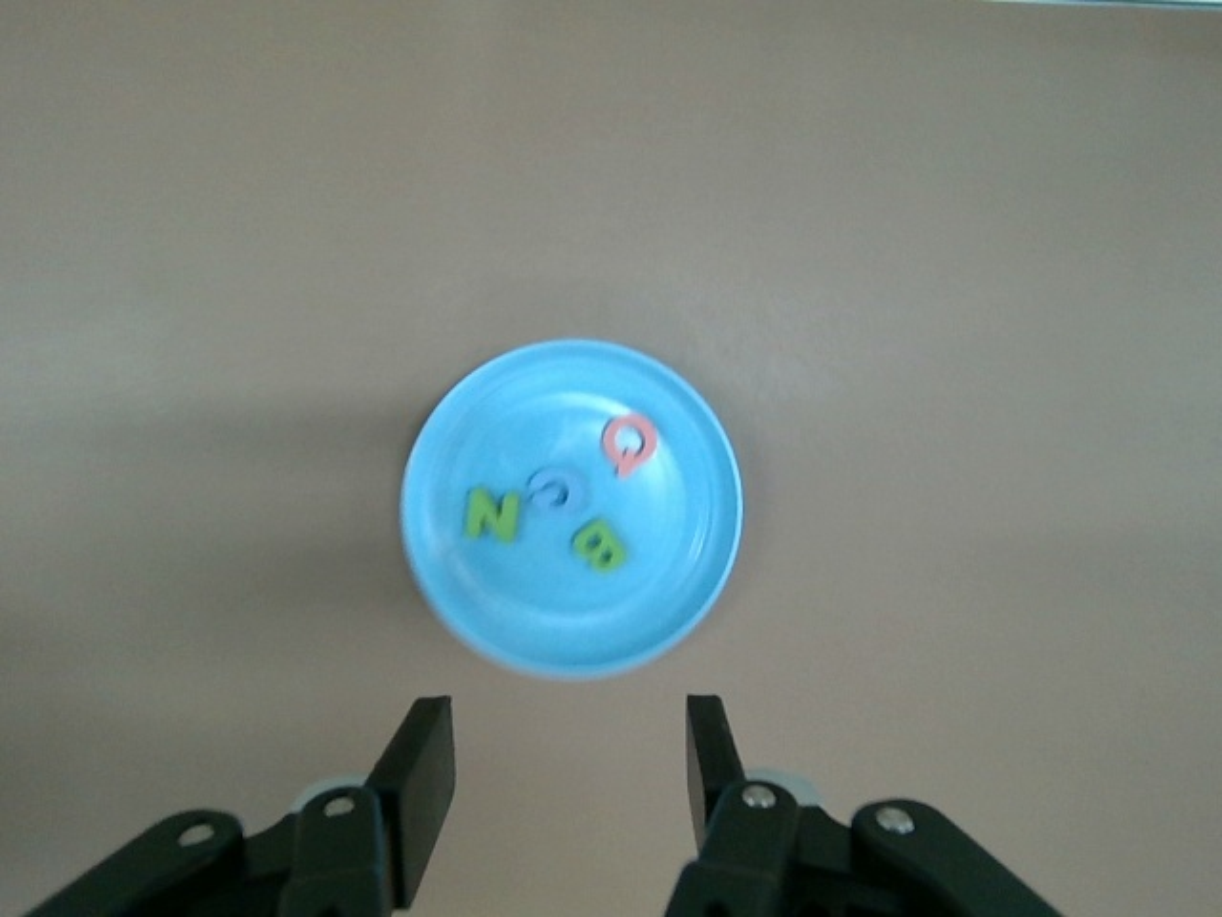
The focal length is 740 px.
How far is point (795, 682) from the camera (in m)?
0.466
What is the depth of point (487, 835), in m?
0.466
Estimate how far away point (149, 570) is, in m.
0.447
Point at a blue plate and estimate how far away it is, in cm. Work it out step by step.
Position in the image: (569, 507)
Endpoints: (401, 509), (741, 509)
Size in the image = 741 - 401 = 340 px
Physical size ≈ 19.8 cm
Distance = focal length × physical size / size in the image = 740 × 19.8 / 340 = 43.1 cm
